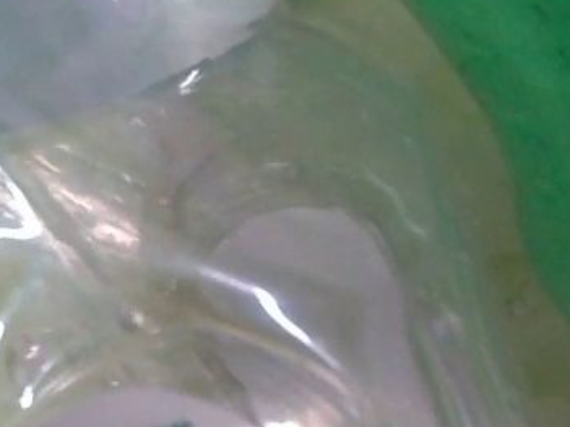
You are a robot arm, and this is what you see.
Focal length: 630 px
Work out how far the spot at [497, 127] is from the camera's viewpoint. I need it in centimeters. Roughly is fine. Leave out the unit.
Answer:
9
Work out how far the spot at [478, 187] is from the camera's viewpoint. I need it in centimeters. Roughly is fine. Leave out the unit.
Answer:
9
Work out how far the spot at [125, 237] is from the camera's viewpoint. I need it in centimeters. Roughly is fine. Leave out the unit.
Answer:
9
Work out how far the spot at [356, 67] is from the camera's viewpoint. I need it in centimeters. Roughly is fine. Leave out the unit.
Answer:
9
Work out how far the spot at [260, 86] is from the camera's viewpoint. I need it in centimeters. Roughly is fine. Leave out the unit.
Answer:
9
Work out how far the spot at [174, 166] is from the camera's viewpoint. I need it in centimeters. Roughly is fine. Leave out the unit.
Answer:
9
